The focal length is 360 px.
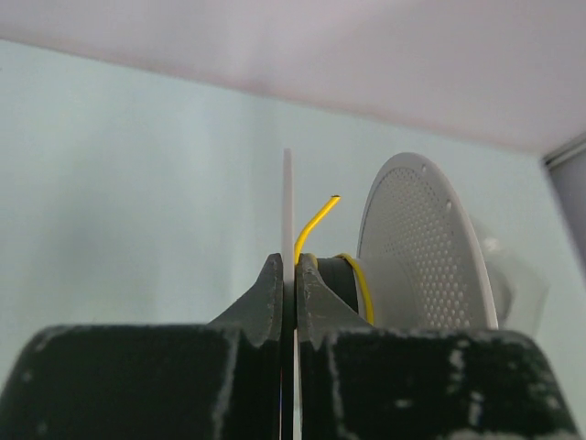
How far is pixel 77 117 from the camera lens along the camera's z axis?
0.480m

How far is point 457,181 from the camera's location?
689 mm

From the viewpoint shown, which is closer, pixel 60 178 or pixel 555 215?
pixel 60 178

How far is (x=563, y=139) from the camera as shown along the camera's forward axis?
0.790 metres

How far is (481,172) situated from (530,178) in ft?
0.476

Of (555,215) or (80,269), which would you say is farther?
(555,215)

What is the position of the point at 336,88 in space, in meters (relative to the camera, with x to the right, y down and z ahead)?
(0.069, -0.231, 0.615)

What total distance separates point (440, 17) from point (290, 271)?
0.533m

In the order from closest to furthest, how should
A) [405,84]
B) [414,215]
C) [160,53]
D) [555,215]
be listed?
[414,215], [160,53], [405,84], [555,215]

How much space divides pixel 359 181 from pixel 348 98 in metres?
0.158

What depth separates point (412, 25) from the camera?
1.683 feet

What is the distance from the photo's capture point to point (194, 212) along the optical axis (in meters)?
0.483

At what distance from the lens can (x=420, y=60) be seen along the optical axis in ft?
1.871

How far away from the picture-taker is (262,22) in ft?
1.634

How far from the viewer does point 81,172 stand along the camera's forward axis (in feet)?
1.485

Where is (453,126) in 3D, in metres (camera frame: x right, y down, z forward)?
(0.320, -0.196, 0.721)

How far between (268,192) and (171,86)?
0.744 ft
